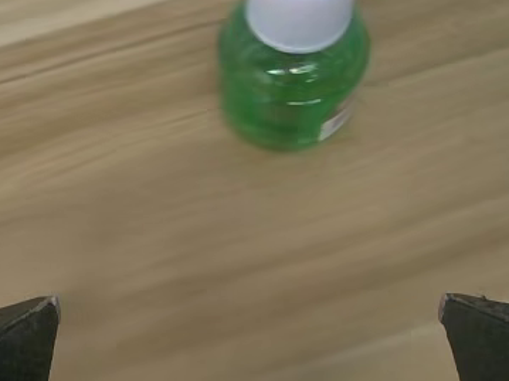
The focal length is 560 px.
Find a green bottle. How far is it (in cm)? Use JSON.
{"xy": [294, 44], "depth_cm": 14.7}
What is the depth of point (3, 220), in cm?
17.4
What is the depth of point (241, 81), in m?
0.161
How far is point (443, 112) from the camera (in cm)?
17.5
